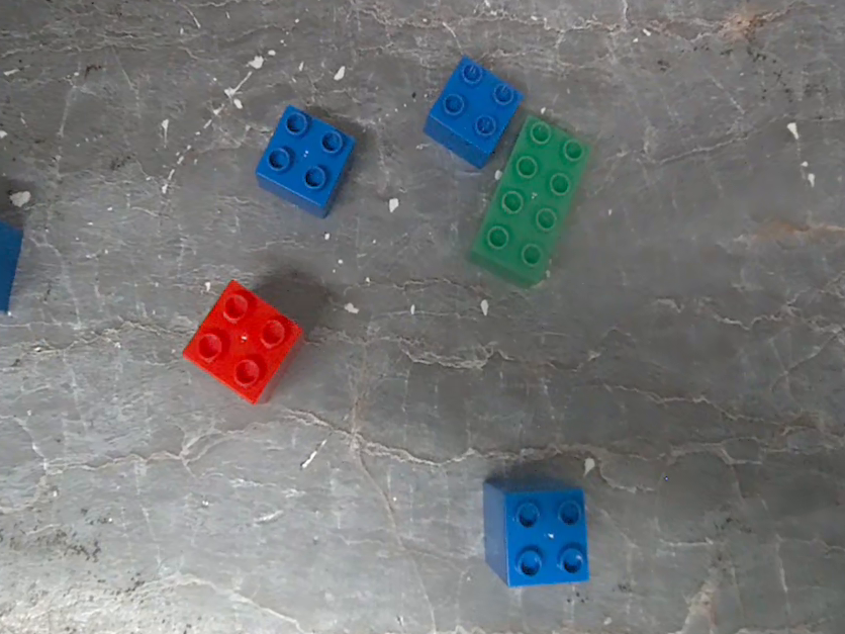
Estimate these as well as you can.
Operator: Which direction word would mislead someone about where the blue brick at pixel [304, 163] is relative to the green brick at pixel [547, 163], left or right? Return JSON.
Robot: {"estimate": "right"}
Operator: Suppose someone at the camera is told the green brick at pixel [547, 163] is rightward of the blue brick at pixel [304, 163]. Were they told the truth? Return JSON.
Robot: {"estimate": "yes"}
